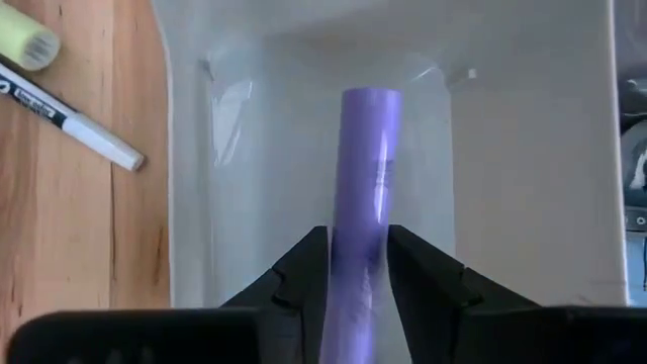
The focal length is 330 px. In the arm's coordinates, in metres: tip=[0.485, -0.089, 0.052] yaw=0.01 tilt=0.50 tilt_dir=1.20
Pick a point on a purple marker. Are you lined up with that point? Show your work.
Purple marker: pixel (369, 104)
Where the gripper would land: (360, 238)
Error right in the image: about -0.004 m
Error up in the image: about 0.038 m
Image right, in the arm's axes = (cos(yaw), sin(yaw)) = (cos(0.01), sin(0.01)) = (1.000, 0.010)
Image up, in the arm's axes = (-sin(yaw), cos(yaw)) = (-0.010, 1.000)
Move = error right * image right + error up * image up = -0.004 * (1.000, 0.010) + 0.038 * (-0.010, 1.000) = (-0.004, 0.038) m
New position = tip + move = (0.485, -0.089) + (-0.004, 0.038) = (0.481, -0.051) m
Distance to move = sqrt((-0.004)^2 + 0.038^2) = 0.038 m
Lined up (within 0.02 m)? 0.038 >= 0.02, so no
